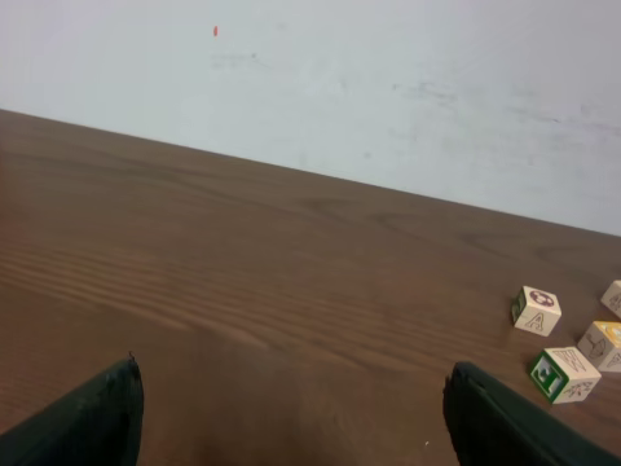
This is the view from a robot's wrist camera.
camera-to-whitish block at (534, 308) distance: 37 centimetres
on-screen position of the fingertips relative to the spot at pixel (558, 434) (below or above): above
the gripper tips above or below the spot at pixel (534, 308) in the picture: below
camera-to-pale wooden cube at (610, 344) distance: 35 centimetres
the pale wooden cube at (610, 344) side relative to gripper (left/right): right
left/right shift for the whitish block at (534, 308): 21 centimetres to the right
